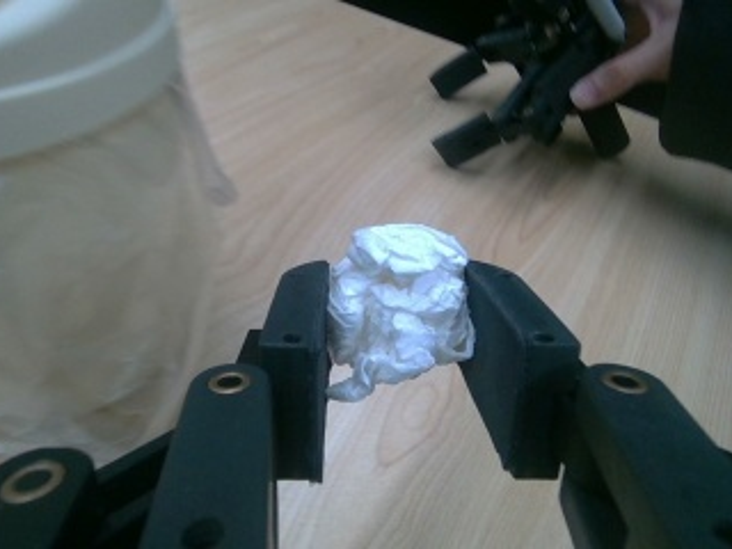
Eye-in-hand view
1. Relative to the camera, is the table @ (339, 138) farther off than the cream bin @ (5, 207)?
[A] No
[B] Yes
B
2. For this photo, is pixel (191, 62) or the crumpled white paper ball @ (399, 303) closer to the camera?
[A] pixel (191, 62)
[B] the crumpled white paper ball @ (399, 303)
B
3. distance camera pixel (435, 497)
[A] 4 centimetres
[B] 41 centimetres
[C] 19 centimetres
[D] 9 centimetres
C
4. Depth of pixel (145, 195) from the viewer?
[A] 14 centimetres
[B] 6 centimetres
A
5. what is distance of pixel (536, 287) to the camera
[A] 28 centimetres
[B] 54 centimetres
A
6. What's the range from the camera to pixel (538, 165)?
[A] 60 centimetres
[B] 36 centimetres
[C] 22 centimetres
B
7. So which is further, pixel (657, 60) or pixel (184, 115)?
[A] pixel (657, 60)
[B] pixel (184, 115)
A
